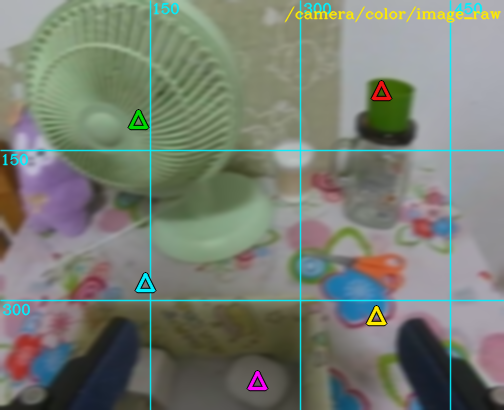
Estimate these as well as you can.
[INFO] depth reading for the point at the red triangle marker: 34.4 cm
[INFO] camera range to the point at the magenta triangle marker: 27.7 cm
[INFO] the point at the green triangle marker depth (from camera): 26.1 cm
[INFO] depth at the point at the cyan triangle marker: 41.1 cm
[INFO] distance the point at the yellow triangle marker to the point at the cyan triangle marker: 27.2 cm
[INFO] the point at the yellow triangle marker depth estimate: 34.3 cm
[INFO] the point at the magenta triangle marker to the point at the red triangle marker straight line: 31.2 cm
